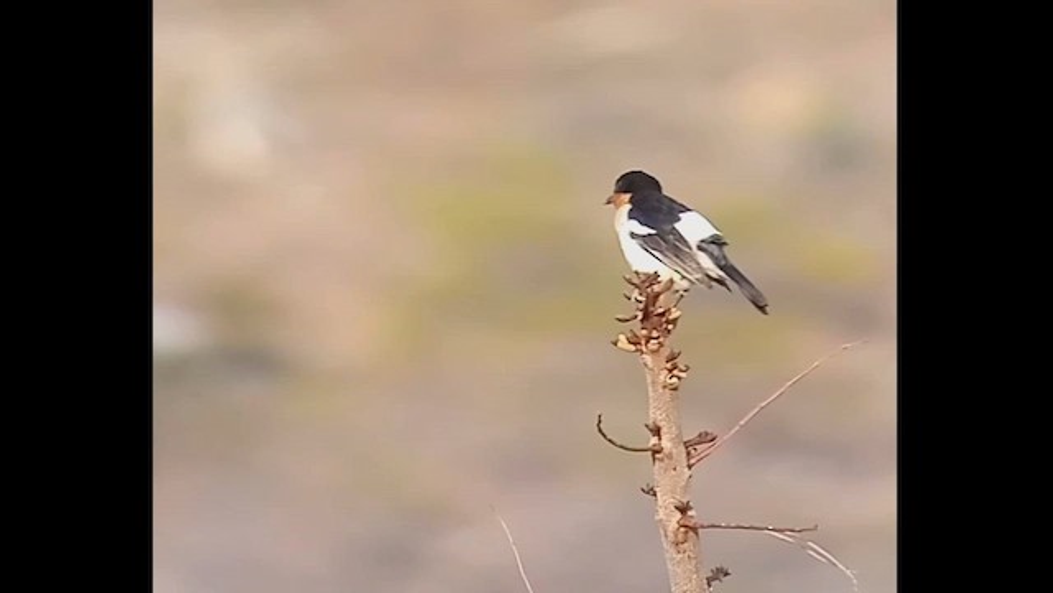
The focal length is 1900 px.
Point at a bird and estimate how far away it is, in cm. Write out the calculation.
Location: (673, 239)
Opposite edges: (612, 193), (767, 313)
Apparent size = √((767 − 612)² + (313 − 193)²) = 196 px
Real size ≈ 14.7 cm
Distance = focal length × real size / apparent size = 1900 × 14.7 / 196 = 142.5 cm
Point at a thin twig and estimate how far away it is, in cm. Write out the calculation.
Location: (769, 402)
Opposite edges: (688, 465), (864, 340)
Apparent size = √((864 − 688)² + (465 − 340)²) = 216 px
Real size ≈ 14.7 cm
Distance = focal length × real size / apparent size = 1900 × 14.7 / 216 = 129.3 cm
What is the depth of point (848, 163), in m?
1.53
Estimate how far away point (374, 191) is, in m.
1.53
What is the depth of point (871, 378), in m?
1.53
